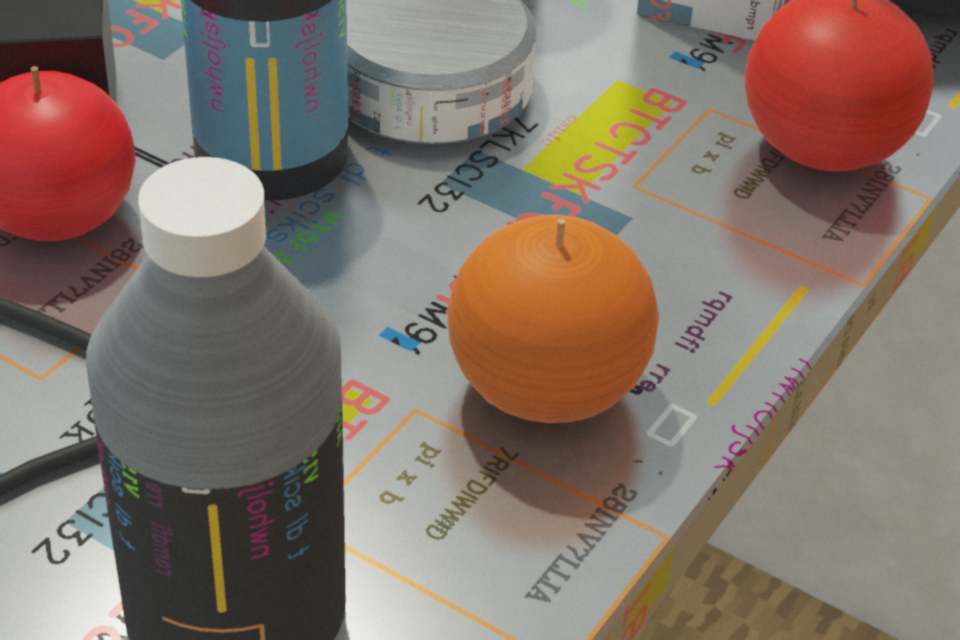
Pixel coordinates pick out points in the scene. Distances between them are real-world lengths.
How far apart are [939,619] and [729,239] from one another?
93.7 cm

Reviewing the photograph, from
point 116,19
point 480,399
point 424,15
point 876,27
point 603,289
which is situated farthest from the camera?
point 116,19

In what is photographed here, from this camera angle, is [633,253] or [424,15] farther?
[424,15]

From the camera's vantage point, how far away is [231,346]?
45.8cm

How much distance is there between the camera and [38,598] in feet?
1.885

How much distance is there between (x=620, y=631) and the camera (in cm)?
58.8

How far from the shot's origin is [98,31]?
0.700 meters

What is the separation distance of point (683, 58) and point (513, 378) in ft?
0.817

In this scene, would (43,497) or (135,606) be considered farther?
(43,497)

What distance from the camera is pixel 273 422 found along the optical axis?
1.529 feet

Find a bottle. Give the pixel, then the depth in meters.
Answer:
(220,424), 0.461 meters

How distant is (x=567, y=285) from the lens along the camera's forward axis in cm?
59.5

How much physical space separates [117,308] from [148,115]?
11.69 inches

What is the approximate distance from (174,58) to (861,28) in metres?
0.285

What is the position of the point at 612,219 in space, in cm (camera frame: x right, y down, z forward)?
(5.1, -3.9, 71.8)

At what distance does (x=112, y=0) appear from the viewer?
81.5cm

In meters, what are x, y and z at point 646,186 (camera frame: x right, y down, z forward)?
(0.066, -0.053, 0.734)

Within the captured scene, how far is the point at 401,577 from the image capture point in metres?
0.586
